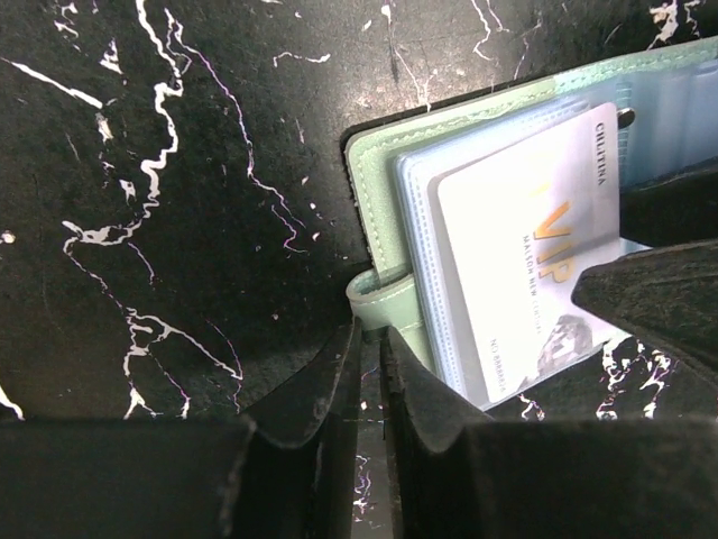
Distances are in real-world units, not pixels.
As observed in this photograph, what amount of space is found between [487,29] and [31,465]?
0.402ft

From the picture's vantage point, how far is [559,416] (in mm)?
205

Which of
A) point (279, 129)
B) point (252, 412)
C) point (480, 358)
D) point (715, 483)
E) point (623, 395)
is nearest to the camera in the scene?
point (715, 483)

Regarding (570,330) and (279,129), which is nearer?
(279,129)

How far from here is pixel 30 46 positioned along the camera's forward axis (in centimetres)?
10.2

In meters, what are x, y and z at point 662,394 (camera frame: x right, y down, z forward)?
(0.138, 0.057, 0.213)

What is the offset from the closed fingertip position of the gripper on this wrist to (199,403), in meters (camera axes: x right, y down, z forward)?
(-0.056, 0.025, 0.012)

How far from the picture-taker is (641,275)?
109 mm

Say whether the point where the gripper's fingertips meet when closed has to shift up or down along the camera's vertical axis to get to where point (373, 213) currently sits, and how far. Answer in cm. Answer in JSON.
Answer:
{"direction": "up", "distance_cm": 3.4}

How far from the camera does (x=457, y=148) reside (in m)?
0.124

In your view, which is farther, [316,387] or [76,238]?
[76,238]

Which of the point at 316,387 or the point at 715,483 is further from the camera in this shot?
the point at 316,387

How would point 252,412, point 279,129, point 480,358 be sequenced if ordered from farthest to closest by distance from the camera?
point 480,358 > point 279,129 > point 252,412

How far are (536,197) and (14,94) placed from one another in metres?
0.128

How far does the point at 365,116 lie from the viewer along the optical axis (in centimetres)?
12.2

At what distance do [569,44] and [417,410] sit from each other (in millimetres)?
101

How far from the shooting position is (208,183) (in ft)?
0.405

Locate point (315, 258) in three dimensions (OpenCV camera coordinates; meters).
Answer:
(-0.012, -0.003, 0.141)

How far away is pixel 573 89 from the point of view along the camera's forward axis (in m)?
0.127

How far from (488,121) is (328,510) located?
0.329 feet

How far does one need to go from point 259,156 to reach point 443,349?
7.9 cm

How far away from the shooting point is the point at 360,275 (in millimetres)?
146

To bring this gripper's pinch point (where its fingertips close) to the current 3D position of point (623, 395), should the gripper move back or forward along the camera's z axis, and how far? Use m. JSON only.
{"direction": "forward", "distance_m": 0.058}

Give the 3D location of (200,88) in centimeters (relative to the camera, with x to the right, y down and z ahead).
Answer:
(-3.6, -4.1, 11.2)

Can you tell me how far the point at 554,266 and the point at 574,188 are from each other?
2.5cm

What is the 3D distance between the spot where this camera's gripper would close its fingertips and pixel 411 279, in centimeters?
2.1

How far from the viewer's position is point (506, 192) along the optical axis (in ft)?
0.430
